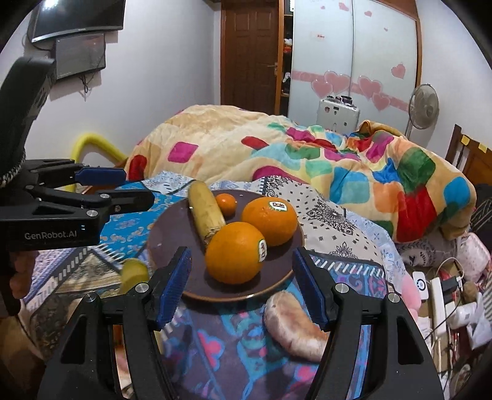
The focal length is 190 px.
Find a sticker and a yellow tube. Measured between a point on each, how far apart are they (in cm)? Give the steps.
Sticker: at (262, 246), depth ≈ 16.4 cm
Yellow tube: at (93, 139), depth ≈ 90.7 cm
Gap in the image plane ≈ 107.7 cm
Depth gap = 90.7 - 16.4 = 74.3 cm
Distance = √(gap in the image plane² + depth gap²) = √(107.7² + 74.3²) = 130.8 cm
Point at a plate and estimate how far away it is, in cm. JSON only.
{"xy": [173, 230], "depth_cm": 24.5}
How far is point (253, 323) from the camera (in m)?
0.154
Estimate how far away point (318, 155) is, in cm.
55.8
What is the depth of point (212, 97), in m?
2.394
